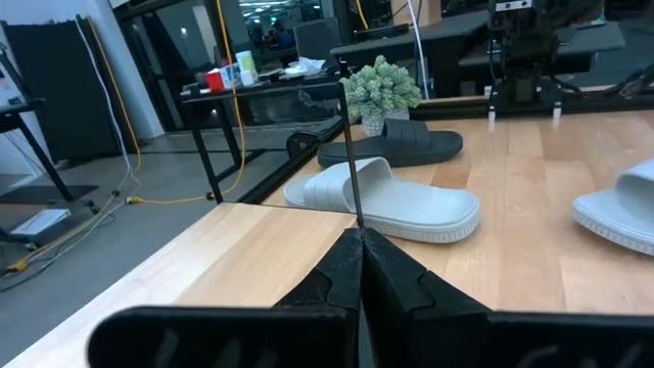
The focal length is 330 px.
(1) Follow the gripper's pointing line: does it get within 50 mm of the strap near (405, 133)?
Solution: No
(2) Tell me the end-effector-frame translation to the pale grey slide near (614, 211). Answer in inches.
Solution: 10.2 in right, 2.8 in down, 7.5 in forward
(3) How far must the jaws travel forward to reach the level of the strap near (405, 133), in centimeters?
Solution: 42.6 cm
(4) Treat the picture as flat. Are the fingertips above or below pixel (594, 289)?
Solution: Above
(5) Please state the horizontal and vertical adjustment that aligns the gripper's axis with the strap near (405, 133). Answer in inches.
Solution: 4.2 in right, 1.7 in down
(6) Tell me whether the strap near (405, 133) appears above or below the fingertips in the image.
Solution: Above
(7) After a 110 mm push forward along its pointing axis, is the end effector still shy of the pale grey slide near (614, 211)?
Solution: Yes
